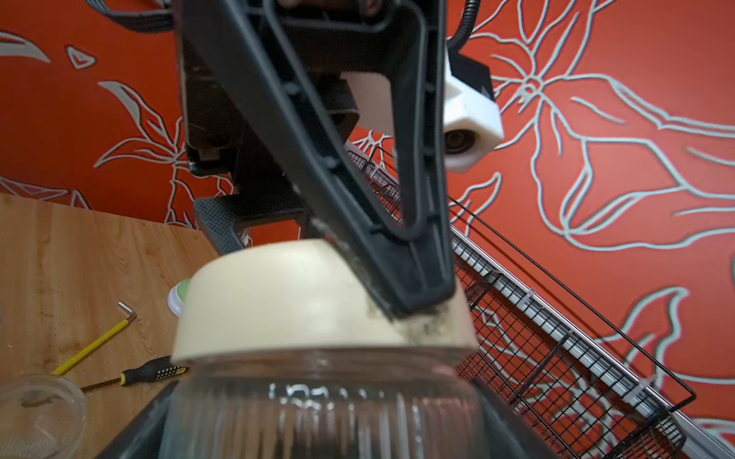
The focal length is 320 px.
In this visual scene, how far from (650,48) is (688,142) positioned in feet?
0.458

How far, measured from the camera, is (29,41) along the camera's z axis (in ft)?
1.451

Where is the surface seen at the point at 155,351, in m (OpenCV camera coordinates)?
(-0.335, 0.179, 0.476)

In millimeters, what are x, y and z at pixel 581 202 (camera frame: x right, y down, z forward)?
(311, -39, 520)

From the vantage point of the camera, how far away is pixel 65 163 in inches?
22.39

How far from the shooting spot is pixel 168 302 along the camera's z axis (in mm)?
559

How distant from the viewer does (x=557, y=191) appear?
53.7 cm

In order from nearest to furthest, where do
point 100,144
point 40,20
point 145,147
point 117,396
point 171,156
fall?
point 117,396, point 40,20, point 100,144, point 145,147, point 171,156

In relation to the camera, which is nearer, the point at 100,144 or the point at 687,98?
the point at 687,98

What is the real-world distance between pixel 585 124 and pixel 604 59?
0.313 ft

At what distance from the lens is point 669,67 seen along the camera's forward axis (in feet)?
1.601

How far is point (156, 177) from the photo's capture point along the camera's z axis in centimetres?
70.4

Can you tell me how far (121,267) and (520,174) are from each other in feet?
2.381

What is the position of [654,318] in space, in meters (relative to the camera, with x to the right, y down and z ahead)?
(0.357, 0.103, 0.464)

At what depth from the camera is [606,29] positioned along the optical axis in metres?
0.532

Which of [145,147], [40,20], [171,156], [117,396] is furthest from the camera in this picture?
[171,156]

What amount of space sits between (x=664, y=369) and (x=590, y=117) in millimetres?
325

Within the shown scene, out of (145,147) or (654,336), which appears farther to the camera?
(145,147)

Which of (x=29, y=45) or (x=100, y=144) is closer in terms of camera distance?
(x=29, y=45)

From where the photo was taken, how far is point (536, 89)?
574mm

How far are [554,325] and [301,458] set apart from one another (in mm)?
514

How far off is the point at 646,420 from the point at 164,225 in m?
0.895

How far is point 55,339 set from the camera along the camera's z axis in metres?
0.387
